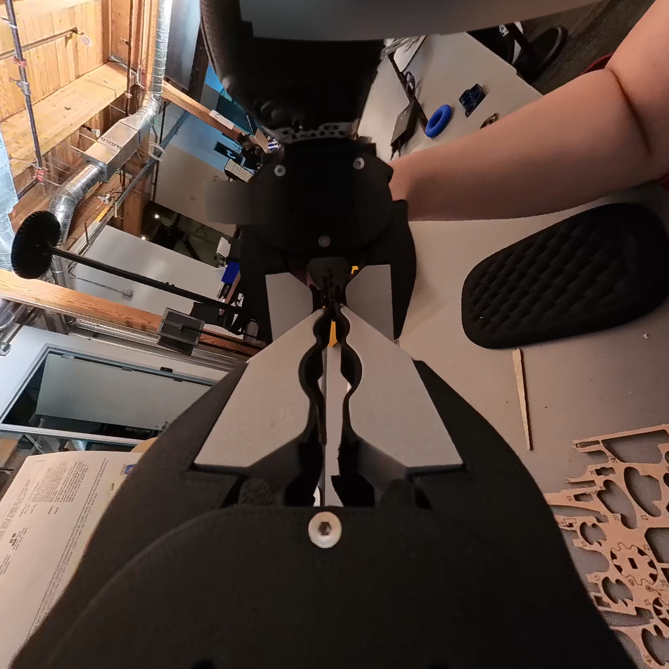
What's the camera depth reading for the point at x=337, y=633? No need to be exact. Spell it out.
Four centimetres
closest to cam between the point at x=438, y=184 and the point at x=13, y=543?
The point at x=438, y=184
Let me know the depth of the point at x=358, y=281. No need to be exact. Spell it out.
Fifteen centimetres
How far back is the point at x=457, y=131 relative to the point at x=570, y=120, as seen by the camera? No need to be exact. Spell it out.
Thirty-six centimetres
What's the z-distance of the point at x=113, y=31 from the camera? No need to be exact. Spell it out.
Four hundred thirty-one centimetres
